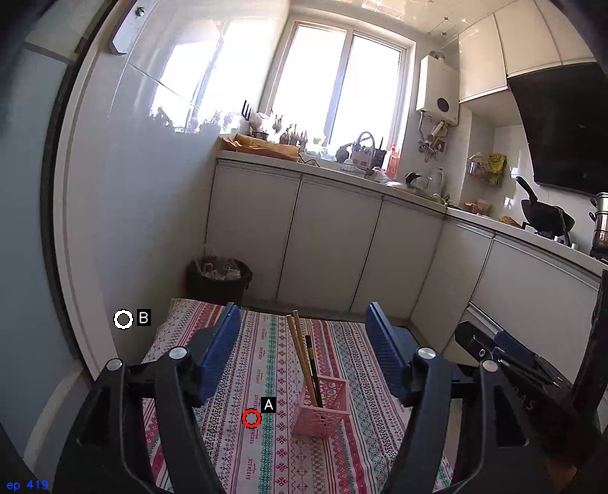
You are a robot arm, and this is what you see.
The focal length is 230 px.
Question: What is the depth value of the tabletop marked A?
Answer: 32.9 cm

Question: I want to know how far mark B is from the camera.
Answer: 44.5 cm

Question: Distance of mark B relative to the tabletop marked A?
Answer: 40.2 cm

